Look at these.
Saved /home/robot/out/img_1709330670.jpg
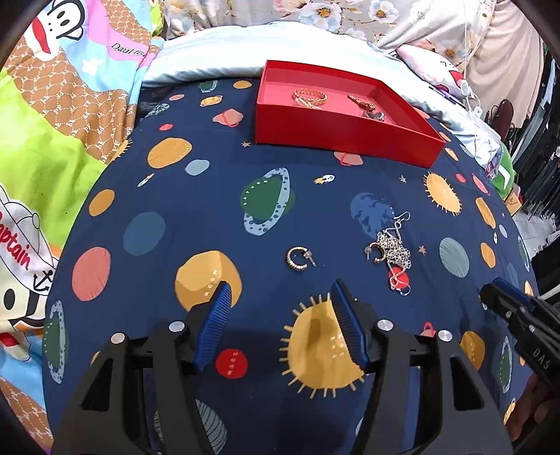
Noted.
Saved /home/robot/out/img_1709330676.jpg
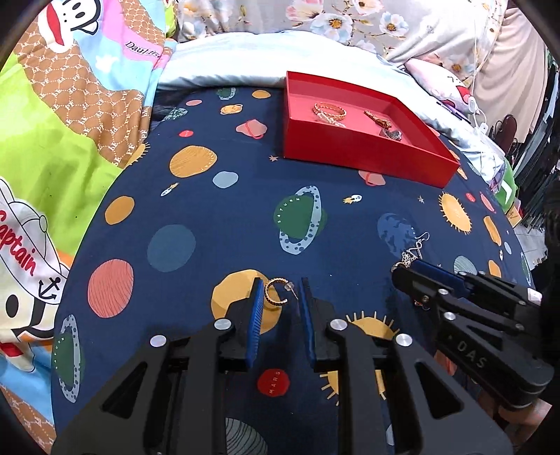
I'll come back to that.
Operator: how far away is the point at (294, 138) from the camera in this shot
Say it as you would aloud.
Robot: two hundred six millimetres
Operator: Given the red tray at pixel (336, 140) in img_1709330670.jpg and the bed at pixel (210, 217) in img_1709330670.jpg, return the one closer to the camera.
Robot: the bed
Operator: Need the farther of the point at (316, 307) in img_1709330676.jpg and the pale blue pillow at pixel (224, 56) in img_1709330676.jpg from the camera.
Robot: the pale blue pillow at pixel (224, 56) in img_1709330676.jpg
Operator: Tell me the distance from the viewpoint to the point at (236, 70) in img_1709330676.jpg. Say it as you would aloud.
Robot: three hundred thirty-six millimetres
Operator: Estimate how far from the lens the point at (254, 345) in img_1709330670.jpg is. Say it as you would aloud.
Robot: one hundred seventeen millimetres
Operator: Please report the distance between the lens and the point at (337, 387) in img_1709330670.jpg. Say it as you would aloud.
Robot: one hundred five millimetres
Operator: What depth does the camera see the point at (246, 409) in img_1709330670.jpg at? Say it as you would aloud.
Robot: ninety-three millimetres
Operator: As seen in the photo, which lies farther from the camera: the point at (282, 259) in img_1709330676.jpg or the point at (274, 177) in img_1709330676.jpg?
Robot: the point at (274, 177) in img_1709330676.jpg
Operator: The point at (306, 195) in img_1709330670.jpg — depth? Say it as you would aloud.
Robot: one hundred ninety millimetres
